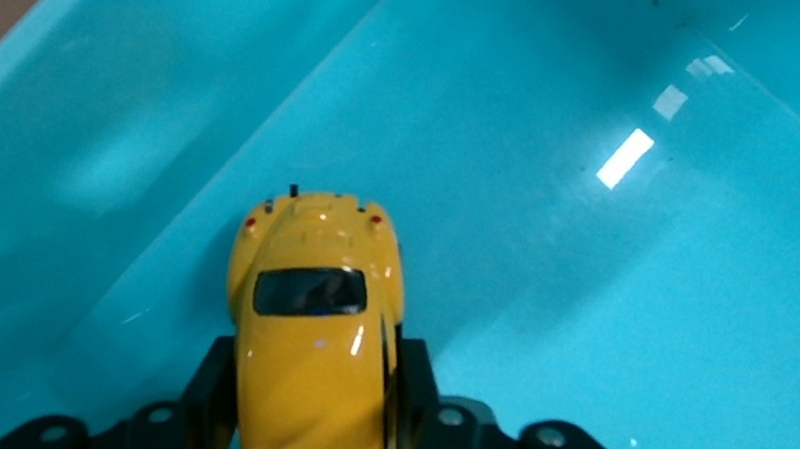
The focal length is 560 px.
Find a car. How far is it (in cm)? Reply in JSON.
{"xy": [313, 354], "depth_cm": 12.5}
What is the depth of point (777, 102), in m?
0.169
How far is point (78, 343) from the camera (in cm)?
17.5
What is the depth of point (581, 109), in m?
0.172
